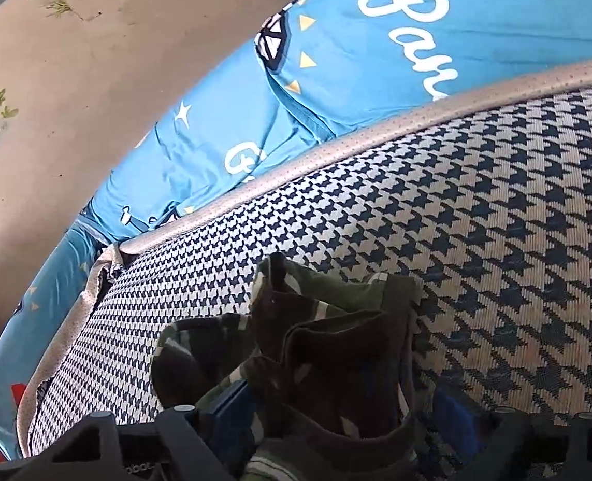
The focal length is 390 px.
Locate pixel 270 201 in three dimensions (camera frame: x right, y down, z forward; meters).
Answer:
(-0.030, -0.045, 0.452)

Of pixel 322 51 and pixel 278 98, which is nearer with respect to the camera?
pixel 322 51

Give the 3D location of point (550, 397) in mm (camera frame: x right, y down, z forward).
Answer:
(106, 63, 125)

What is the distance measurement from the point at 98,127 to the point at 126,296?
96.5cm

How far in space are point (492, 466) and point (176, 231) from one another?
25.17 inches

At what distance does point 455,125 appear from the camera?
0.306 m

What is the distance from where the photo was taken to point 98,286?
2.578ft

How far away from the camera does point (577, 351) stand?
5.06 inches

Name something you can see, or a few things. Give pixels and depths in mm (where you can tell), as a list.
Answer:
- garment (338, 343)
- seat (571, 249): 160 mm

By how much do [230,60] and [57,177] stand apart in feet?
3.584

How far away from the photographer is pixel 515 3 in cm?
24.6

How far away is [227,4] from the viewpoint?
1513 mm

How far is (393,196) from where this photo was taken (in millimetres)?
292

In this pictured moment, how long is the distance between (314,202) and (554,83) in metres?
0.248

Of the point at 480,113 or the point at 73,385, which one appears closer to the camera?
the point at 480,113

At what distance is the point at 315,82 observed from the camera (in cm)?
40.0

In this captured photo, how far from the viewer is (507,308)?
0.549 ft

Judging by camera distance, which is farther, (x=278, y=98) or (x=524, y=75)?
(x=278, y=98)
